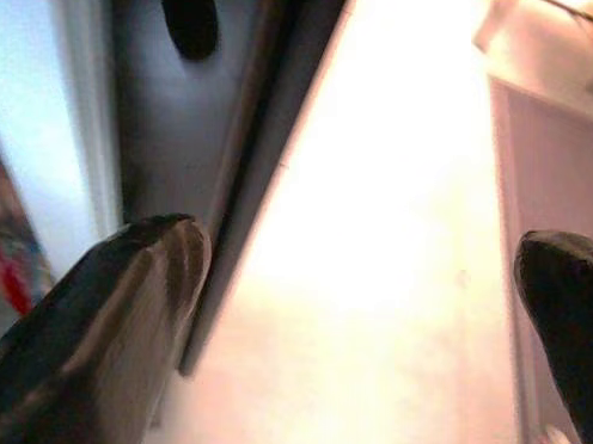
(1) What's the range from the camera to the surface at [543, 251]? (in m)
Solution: 0.090
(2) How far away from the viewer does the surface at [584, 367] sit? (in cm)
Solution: 7.6
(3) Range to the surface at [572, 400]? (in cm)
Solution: 8.1
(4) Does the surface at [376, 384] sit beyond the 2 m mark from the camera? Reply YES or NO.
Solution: NO.
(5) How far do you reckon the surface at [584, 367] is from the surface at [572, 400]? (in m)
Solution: 0.008
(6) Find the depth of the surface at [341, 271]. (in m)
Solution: 0.929
